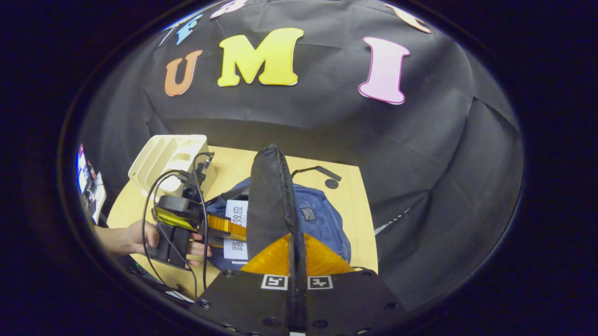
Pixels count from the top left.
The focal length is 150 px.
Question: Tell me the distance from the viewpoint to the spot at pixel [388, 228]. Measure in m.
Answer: 0.903 m.

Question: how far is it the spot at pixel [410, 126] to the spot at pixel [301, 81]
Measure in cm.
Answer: 42.9 cm.

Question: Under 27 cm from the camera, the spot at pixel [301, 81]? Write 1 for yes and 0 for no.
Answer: 0

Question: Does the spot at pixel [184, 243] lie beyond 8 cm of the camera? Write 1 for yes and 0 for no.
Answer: 1

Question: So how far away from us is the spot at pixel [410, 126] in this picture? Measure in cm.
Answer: 41.2 cm.

